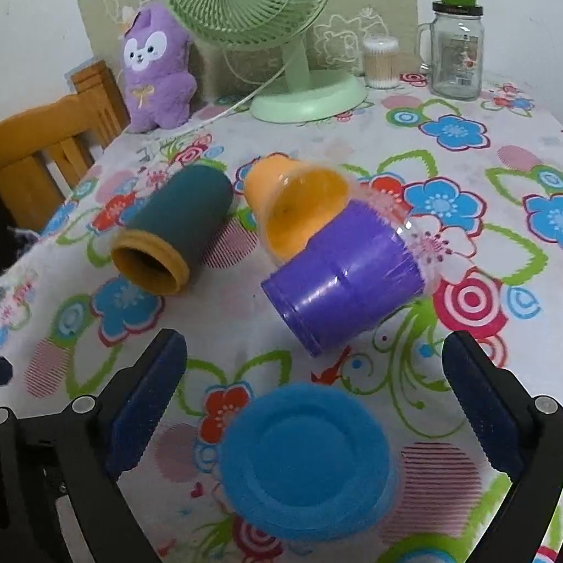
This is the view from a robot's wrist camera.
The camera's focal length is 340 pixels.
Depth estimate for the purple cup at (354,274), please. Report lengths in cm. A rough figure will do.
16 centimeters
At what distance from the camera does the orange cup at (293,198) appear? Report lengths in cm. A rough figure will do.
23 centimeters
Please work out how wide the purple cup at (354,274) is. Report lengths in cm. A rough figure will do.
7 centimeters
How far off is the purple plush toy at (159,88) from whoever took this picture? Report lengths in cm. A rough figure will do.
45 centimeters
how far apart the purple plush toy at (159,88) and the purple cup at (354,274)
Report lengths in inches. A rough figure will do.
18 inches
